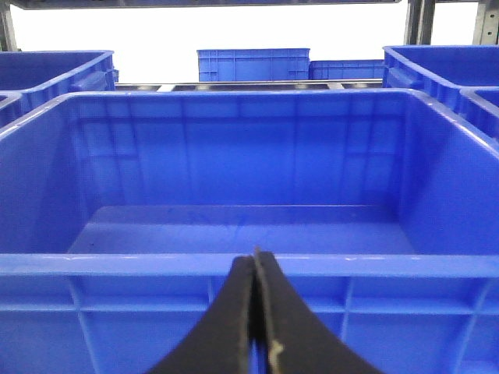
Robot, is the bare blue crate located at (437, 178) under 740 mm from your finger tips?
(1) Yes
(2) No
1

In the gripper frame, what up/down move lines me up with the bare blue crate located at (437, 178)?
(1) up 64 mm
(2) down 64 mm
2

